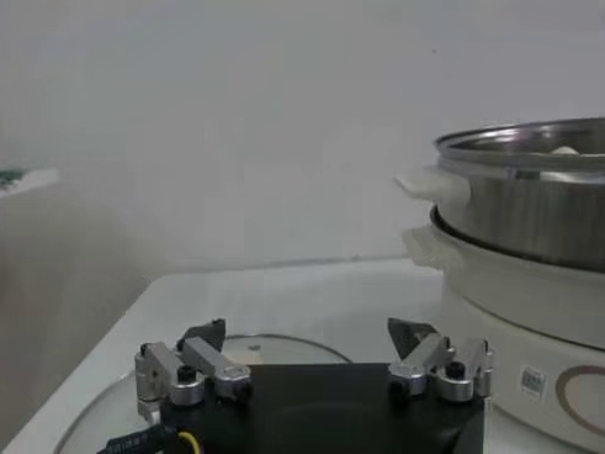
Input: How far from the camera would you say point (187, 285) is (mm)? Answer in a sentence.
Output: The camera is 648 mm from point (187, 285).
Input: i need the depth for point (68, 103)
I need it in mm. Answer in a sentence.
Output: I'd estimate 631 mm.
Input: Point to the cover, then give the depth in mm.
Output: (259, 347), 458 mm
